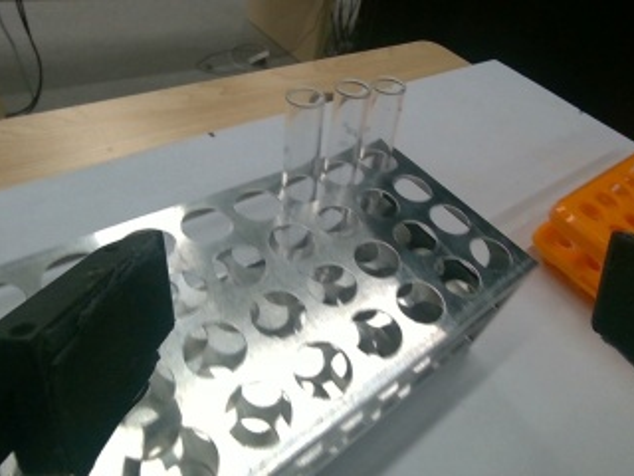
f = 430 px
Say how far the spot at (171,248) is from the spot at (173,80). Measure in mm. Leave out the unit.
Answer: 1702
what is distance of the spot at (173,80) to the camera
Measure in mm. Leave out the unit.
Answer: 1665
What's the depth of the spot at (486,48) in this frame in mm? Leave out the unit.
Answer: 1190
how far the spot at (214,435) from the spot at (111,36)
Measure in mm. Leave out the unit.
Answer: 2091
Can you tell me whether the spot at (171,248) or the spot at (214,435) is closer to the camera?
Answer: spot at (214,435)
